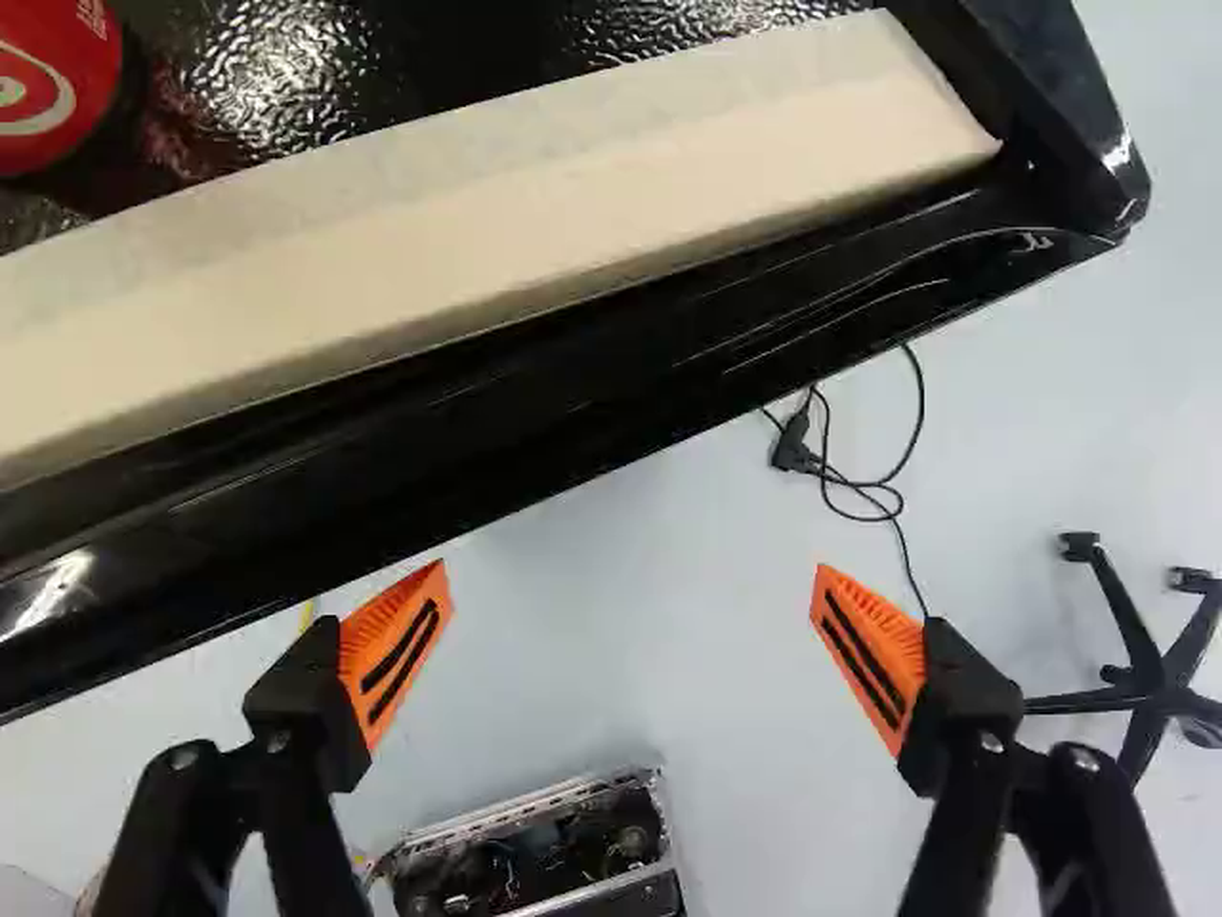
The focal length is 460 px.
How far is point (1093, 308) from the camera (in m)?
1.05
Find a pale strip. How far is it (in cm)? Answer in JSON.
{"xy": [277, 277], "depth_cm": 11.6}
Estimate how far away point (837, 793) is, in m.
0.98
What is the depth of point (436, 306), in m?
0.12
